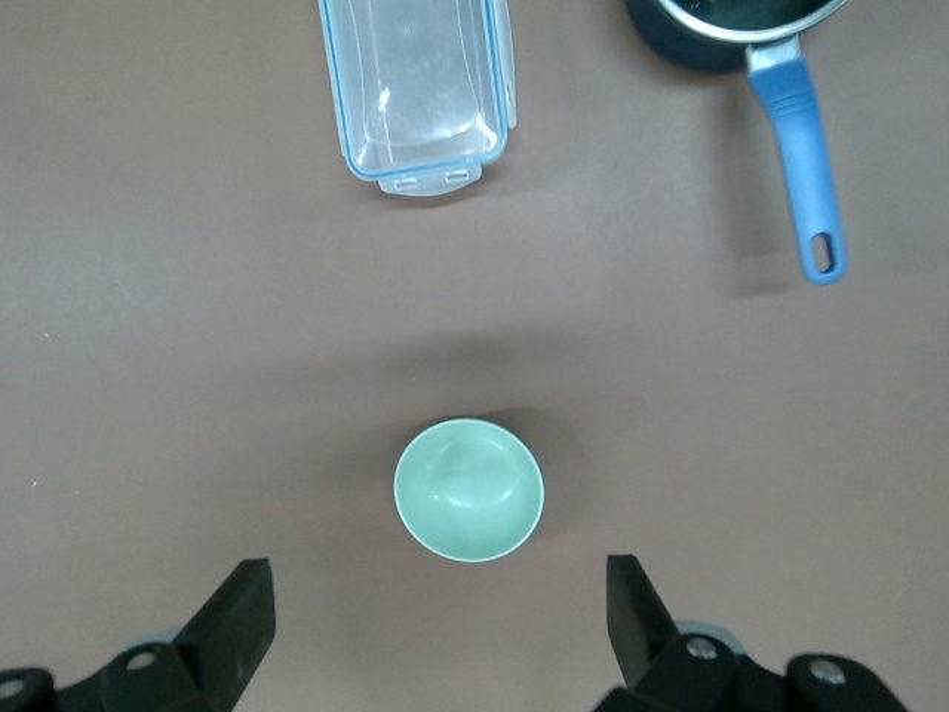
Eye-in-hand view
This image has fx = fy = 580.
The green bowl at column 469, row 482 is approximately 13.6 centimetres in width.
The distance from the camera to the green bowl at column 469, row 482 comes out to 55.7 centimetres.
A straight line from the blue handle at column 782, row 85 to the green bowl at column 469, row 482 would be 41.4 centimetres long.
